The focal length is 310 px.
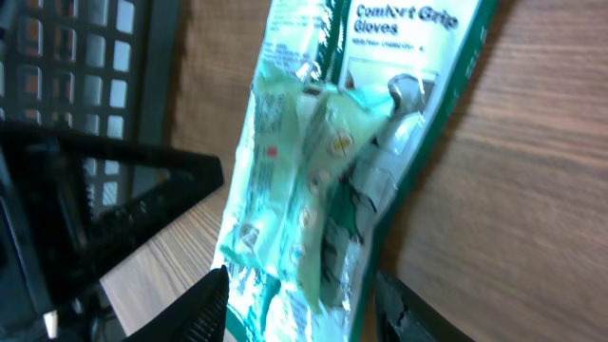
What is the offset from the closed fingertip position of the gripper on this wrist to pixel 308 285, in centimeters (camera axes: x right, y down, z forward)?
(0.4, 2.4, 6.2)

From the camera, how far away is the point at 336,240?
162 millimetres

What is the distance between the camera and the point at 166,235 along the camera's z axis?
1.174 ft

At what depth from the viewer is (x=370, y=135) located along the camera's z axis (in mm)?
139

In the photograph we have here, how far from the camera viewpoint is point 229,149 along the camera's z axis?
26.2 centimetres

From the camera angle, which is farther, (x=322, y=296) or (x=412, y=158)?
(x=322, y=296)

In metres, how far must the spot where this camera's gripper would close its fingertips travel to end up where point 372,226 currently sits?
0.07

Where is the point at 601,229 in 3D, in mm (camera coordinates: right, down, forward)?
(104, 20, 106)

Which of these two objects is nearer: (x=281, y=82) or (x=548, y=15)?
(x=548, y=15)

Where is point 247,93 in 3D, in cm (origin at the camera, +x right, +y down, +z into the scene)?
(-4.2, -6.1, 24.3)

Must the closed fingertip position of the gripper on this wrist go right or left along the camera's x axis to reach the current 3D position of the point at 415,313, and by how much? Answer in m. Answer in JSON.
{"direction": "right", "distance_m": 0.025}

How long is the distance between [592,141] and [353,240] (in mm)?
99

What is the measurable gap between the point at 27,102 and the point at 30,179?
20.9 centimetres

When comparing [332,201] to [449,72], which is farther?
[332,201]

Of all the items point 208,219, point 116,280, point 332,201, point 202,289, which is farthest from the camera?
point 116,280

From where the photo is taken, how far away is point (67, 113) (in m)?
0.28

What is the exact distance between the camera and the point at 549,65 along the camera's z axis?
11.4 centimetres

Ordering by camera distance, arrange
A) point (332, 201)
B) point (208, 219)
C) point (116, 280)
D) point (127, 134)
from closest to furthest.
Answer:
point (332, 201), point (208, 219), point (127, 134), point (116, 280)

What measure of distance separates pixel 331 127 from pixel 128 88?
26.3cm

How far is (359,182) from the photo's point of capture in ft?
0.49

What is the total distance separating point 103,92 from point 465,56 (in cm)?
30.8

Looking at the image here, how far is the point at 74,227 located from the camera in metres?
0.11

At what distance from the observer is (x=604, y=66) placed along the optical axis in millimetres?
105

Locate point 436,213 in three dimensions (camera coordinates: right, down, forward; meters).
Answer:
(0.064, 0.020, 0.144)

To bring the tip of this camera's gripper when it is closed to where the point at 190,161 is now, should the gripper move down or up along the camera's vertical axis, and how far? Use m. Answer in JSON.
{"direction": "up", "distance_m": 0.039}

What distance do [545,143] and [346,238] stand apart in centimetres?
9.2

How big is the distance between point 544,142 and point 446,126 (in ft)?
0.12
